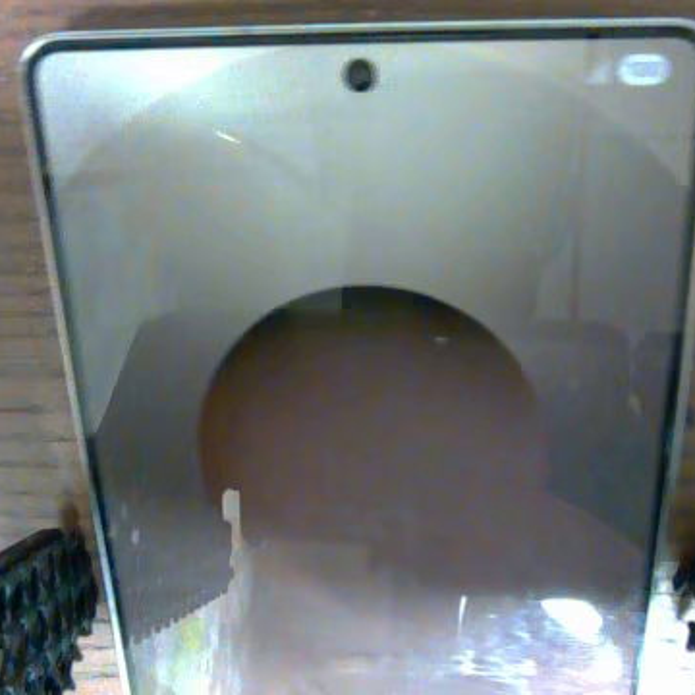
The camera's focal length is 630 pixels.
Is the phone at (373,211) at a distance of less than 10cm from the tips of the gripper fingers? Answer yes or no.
Yes.

